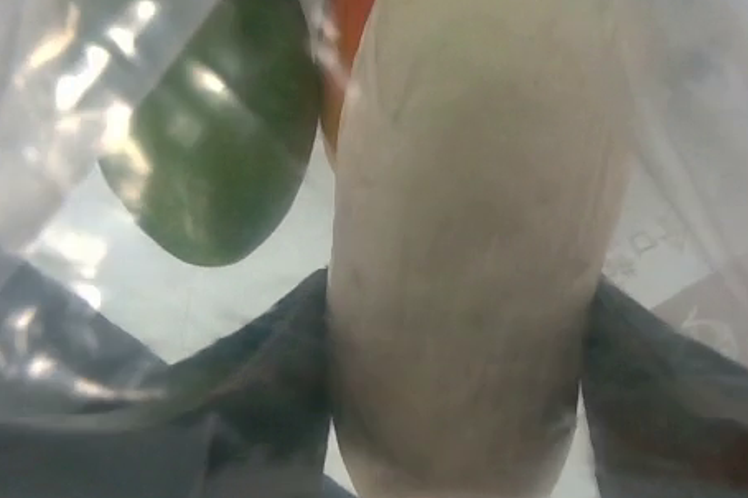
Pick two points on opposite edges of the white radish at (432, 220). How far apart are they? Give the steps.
Actual size ≈ 4.3 cm
Endpoints: (334, 206), (608, 245)
Size in pixels = √((608 - 334)² + (245 - 206)²) = 277 px
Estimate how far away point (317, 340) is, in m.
0.102
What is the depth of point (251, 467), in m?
0.071
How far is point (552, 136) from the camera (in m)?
0.090
